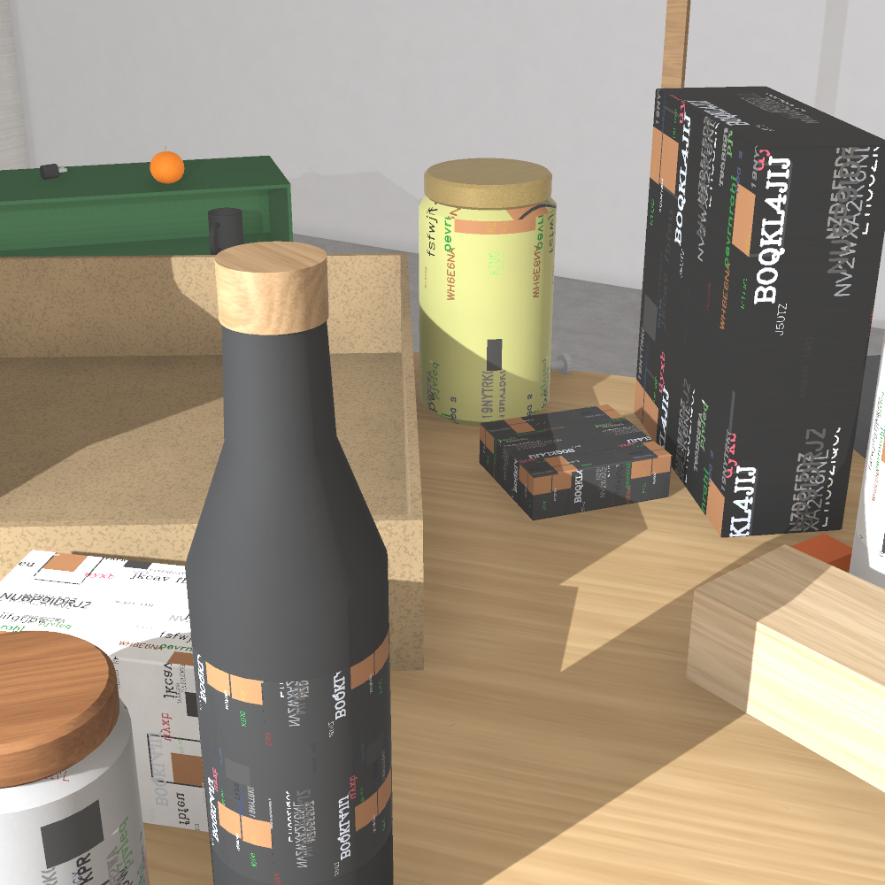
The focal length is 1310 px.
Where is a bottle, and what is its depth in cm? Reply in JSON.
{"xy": [288, 601], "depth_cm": 36.3}
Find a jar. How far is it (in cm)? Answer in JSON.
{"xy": [486, 288], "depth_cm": 78.1}
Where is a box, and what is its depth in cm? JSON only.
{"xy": [573, 461], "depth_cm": 71.5}
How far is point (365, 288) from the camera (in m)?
0.92
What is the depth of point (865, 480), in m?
0.60
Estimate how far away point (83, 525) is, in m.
0.54
